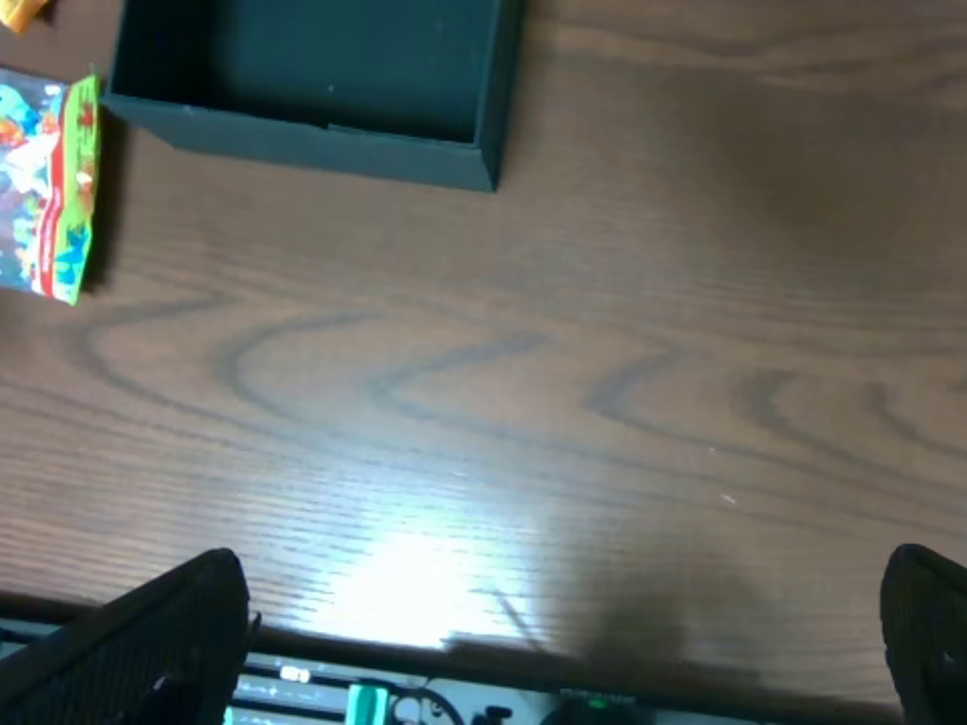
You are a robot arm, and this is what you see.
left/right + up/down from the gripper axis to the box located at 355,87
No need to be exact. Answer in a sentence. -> 129 mm to the left and 57 mm up should do it.
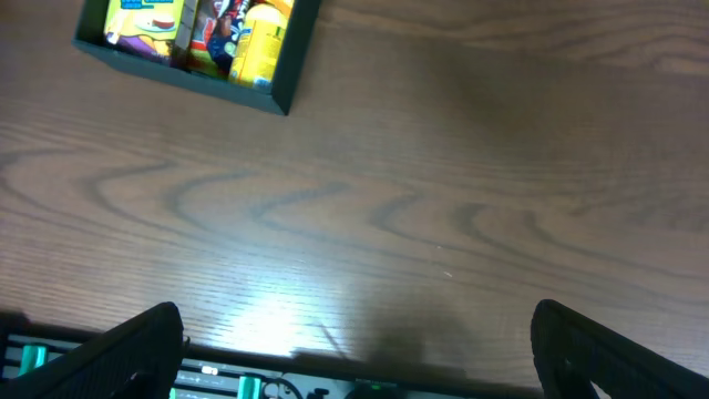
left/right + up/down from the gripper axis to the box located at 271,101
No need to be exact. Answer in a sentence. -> 80 mm to the left and 11 mm up should do it.
